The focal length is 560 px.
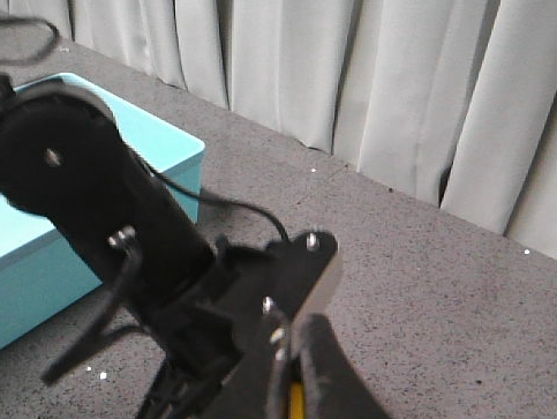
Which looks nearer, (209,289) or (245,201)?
(209,289)

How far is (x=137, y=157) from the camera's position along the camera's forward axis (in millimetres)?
283

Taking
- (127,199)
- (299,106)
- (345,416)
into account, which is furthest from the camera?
(299,106)

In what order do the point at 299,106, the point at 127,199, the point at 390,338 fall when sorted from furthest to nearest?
the point at 299,106 > the point at 390,338 > the point at 127,199

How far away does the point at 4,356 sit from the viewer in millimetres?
481

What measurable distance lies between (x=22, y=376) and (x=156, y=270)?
25.7 cm

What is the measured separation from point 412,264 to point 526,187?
0.485 ft

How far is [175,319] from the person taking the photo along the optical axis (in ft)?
0.95

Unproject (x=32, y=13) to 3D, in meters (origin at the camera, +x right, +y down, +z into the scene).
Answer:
(-0.437, -0.350, 1.021)

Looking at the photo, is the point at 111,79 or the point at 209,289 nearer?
the point at 209,289

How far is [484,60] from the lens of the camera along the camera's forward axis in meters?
0.53

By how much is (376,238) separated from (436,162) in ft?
0.36

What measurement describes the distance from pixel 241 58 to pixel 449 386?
0.48 metres

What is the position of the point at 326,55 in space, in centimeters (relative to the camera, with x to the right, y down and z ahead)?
(5.7, -18.1, 66.4)

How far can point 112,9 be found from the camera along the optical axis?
872 millimetres

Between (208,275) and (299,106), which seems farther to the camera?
(299,106)

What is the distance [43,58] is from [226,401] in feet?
3.15

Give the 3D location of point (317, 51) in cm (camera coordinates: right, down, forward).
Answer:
(4.7, -18.9, 67.1)

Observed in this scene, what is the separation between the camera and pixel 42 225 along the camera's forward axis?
0.61 metres

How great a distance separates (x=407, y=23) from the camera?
0.55 metres

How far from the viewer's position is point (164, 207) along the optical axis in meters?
0.28

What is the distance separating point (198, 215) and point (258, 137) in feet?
0.60

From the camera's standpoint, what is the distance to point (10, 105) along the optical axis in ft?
0.80
